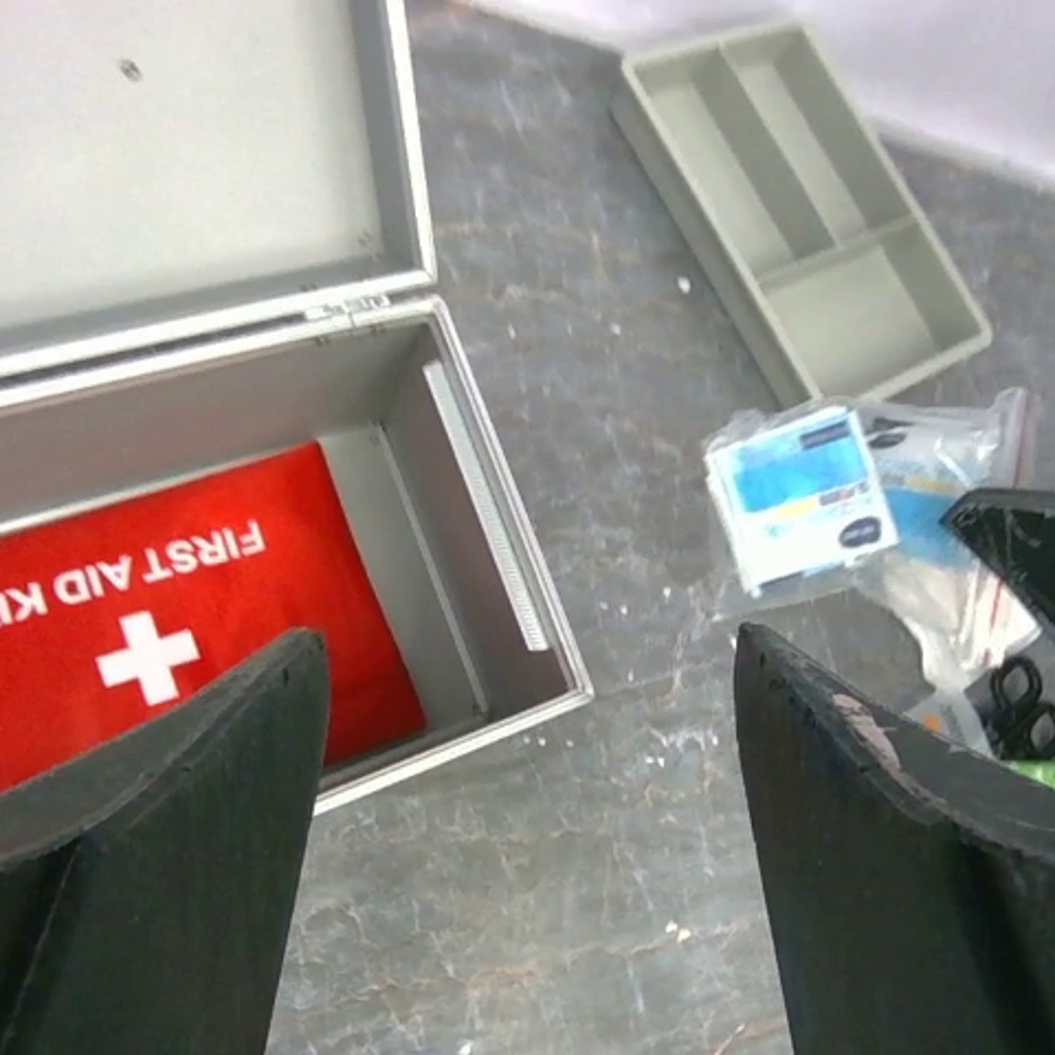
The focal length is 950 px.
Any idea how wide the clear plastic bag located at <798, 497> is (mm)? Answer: 50
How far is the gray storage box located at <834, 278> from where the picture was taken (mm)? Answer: 575
